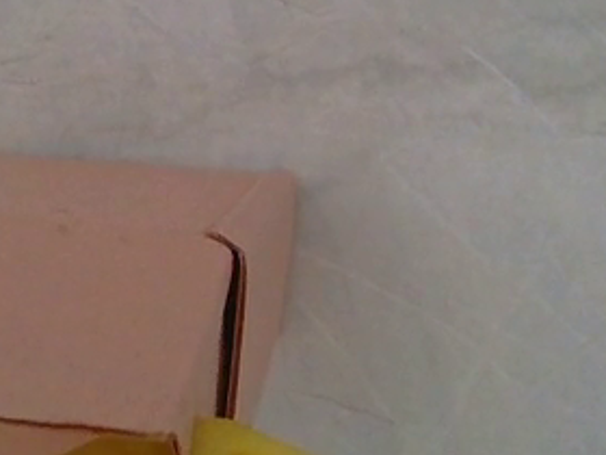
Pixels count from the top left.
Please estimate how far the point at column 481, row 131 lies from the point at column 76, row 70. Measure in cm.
about 10.2 cm
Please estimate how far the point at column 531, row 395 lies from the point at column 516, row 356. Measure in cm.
about 0.9 cm
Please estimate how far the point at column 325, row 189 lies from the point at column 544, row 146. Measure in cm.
about 5.2 cm
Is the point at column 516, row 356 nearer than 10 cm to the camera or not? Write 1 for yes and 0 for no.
0
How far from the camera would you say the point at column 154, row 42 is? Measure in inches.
about 8.4 in
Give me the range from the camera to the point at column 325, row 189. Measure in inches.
about 8.4 in
